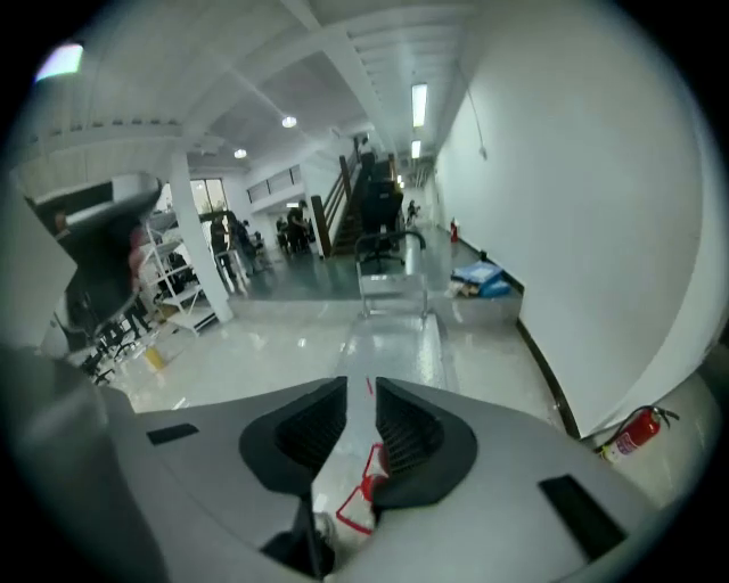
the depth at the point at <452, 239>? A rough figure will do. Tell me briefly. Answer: 3.1 metres, roughly.
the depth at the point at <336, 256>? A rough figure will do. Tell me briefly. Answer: 3.3 metres, roughly.
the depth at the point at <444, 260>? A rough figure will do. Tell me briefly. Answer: 2.2 metres, roughly.
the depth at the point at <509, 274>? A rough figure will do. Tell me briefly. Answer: 1.3 metres, roughly.
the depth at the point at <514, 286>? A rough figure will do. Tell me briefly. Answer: 1.2 metres, roughly.
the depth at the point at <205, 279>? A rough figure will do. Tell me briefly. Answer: 2.0 metres, roughly.
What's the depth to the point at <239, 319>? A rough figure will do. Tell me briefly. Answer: 2.2 metres, roughly.
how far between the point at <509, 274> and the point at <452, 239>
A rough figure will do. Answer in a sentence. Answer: It comes to 2.1 metres.
